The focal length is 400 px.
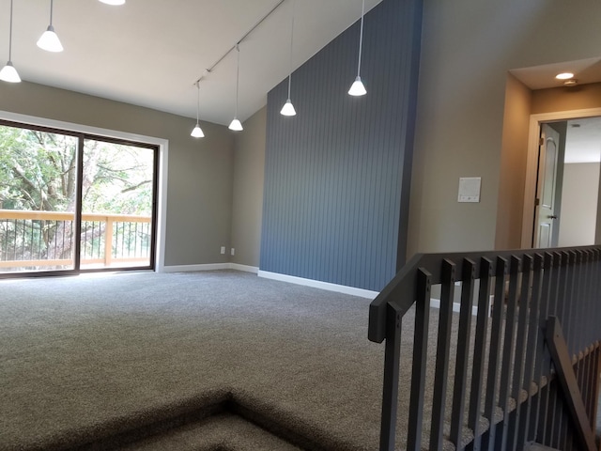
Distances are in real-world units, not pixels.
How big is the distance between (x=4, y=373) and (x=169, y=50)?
12.2 ft

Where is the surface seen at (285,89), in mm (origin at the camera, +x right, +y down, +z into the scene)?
(-220, -1922, 5609)

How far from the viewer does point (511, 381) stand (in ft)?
7.04

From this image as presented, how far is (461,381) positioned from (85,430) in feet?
4.84

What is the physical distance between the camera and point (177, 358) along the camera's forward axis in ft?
7.95

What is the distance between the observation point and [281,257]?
5641 millimetres

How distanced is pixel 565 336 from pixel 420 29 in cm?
350

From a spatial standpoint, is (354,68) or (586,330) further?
(354,68)

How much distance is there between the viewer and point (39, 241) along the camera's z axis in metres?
5.14

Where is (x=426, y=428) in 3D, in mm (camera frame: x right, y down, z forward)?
(551, 887, 1729)

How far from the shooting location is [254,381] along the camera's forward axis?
2141 millimetres

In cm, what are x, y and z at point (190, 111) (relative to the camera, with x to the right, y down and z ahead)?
(-164, -170, 588)

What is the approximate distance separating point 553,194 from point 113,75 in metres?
5.69

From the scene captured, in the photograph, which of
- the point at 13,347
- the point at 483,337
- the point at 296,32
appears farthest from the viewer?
the point at 296,32

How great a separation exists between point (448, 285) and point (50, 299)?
3.88 m

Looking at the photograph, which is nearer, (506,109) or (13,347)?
(13,347)

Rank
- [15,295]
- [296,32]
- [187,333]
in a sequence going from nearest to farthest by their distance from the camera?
[187,333] → [15,295] → [296,32]

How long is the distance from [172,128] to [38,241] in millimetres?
2355

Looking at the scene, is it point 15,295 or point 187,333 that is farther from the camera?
point 15,295

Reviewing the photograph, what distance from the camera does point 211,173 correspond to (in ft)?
20.7

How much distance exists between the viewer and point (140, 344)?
2.65m

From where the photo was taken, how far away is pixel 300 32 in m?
4.78

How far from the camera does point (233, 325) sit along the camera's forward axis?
126 inches
